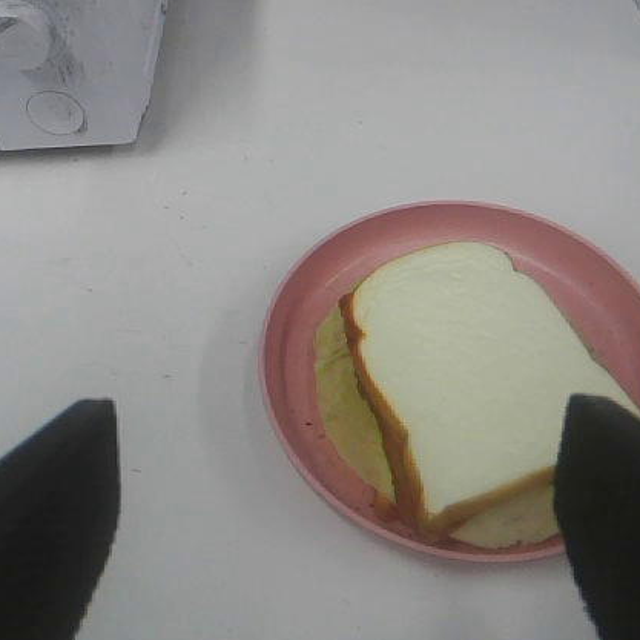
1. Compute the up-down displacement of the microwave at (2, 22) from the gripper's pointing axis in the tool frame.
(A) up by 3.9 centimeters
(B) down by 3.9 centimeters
A
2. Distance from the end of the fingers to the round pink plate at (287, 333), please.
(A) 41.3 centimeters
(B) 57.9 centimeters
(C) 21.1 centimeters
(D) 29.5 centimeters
D
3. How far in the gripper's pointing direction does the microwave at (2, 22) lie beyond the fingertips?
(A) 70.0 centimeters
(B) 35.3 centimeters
B
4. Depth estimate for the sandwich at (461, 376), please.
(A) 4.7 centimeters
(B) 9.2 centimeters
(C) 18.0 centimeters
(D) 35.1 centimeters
D
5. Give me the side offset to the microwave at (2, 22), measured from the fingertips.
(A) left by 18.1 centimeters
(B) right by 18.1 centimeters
A
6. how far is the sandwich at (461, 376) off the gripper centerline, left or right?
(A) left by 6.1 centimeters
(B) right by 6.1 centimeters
B
